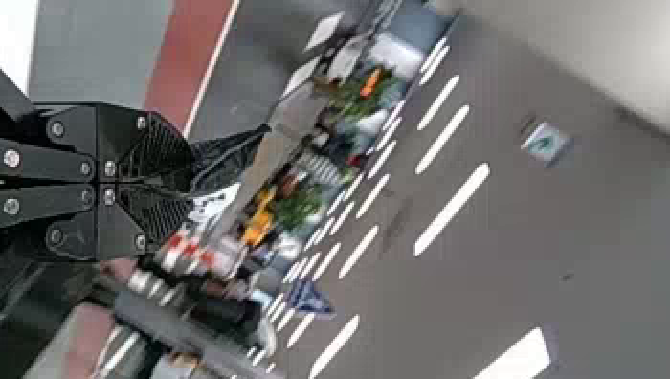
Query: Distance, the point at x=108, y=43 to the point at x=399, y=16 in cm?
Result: Somewhere around 660 cm.
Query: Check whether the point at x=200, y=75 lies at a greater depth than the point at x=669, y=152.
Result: yes
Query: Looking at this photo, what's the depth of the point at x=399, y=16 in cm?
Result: Close to 755 cm.
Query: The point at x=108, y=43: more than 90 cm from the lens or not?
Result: yes
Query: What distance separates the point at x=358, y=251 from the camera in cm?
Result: Roughly 685 cm from the viewpoint.
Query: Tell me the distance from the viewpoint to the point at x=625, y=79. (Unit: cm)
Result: 196 cm from the camera.
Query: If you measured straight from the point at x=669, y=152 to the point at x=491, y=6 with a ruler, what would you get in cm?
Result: Just about 122 cm.
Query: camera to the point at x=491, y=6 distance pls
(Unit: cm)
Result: The camera is 192 cm from the point at x=491, y=6.
